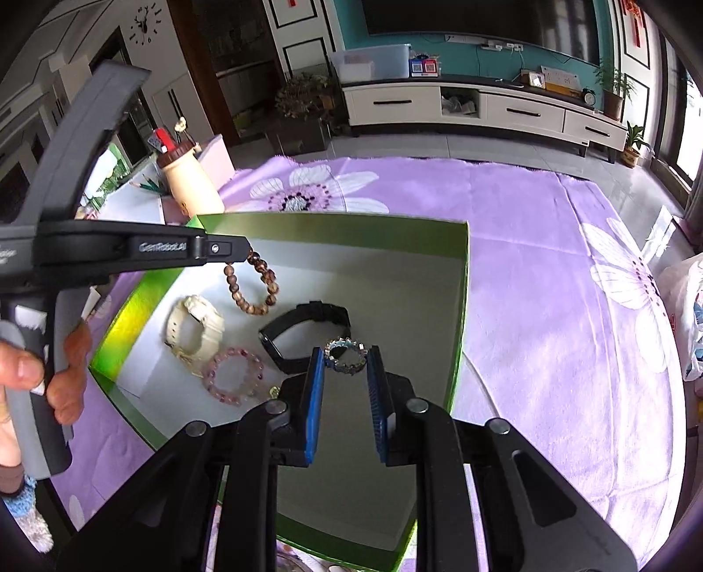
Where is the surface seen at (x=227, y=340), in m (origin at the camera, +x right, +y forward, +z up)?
(-0.113, 0.232, -0.051)

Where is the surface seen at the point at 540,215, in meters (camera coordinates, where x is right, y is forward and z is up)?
(0.238, 0.265, 0.087)

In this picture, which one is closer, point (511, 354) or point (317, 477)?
point (317, 477)

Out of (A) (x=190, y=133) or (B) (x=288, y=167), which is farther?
(A) (x=190, y=133)

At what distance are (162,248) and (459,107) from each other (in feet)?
5.973

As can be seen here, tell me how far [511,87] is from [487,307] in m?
1.688

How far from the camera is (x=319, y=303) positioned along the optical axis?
21.7 centimetres

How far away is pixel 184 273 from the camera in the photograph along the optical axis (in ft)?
0.849

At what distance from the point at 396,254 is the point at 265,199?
0.875 ft

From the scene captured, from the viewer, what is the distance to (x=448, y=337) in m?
0.194

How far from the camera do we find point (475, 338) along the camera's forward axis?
7.56 inches

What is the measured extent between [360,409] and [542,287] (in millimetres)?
195

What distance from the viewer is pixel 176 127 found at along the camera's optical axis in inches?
12.50

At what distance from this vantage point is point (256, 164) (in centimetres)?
170.3

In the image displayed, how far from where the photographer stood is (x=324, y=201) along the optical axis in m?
0.354

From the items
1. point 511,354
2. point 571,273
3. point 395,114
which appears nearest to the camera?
point 511,354

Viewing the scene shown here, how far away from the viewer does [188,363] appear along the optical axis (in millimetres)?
208
